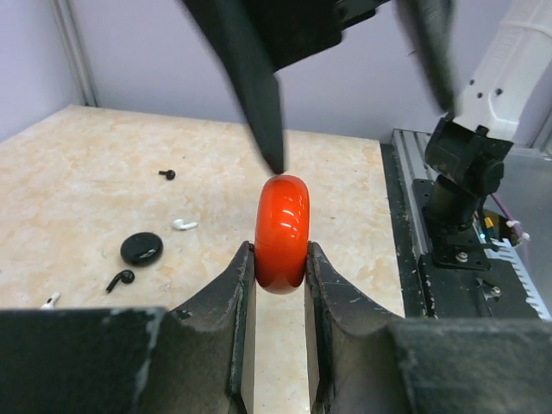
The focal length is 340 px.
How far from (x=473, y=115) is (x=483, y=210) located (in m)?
0.19

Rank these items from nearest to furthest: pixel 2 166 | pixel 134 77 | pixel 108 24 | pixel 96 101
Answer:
1. pixel 2 166
2. pixel 108 24
3. pixel 134 77
4. pixel 96 101

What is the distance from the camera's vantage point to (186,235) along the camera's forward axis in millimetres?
446

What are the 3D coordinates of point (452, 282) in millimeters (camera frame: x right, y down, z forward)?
(206, 89, 400)

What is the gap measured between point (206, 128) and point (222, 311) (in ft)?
2.21

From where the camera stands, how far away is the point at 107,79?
0.79 meters

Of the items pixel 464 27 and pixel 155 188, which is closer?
pixel 155 188

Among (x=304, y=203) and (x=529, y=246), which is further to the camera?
(x=529, y=246)

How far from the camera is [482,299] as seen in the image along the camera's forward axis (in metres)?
0.38

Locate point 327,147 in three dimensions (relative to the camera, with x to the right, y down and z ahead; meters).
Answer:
(0.093, -0.120, 0.667)

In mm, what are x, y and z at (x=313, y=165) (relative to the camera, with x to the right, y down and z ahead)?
(60, -76, 608)

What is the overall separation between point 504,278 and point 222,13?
0.44m

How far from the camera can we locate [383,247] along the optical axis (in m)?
0.45

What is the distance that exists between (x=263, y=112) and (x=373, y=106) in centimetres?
65.6

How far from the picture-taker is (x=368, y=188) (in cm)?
55.7

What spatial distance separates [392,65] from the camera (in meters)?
0.66

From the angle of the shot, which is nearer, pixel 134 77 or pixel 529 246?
pixel 529 246

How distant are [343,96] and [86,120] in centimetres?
55.1

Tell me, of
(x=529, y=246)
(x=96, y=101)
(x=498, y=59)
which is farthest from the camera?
(x=96, y=101)

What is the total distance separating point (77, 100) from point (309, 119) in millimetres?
555

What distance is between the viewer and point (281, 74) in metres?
0.71

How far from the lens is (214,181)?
1.803 feet

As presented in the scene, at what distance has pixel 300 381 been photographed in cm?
30.2
